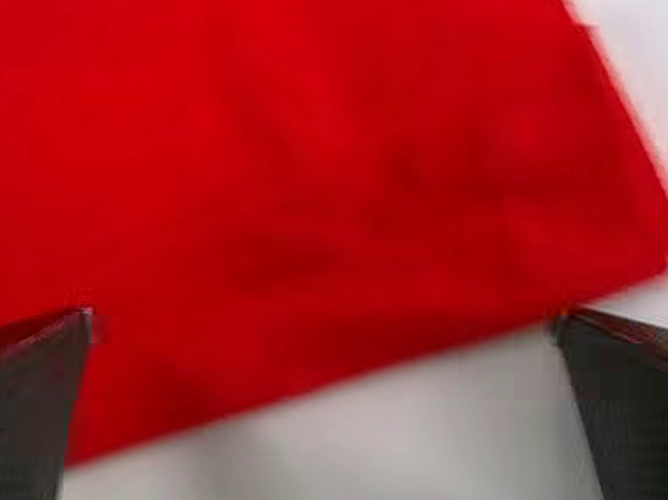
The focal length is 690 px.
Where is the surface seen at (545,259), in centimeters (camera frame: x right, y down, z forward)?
(3.1, 0.1, 10.3)

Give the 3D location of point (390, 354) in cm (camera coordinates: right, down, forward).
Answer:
(0.9, 1.7, 11.1)

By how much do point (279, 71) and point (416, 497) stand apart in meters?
0.078

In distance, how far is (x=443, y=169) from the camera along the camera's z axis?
110 mm

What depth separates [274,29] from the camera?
0.132m

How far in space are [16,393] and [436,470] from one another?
0.206 ft

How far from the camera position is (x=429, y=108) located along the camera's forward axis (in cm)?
11.4

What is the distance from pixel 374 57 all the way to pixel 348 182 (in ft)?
0.080

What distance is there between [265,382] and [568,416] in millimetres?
49

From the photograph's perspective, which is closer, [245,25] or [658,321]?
[658,321]

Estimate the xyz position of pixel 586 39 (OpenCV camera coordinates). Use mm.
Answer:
(39, -32, 108)

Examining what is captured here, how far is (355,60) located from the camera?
0.125 meters

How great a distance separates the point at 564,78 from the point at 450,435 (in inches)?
2.25

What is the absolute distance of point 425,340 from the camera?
0.108 meters

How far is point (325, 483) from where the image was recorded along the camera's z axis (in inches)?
4.44

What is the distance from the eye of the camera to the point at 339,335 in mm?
115

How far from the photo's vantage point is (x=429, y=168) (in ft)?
0.365

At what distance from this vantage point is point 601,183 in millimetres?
102
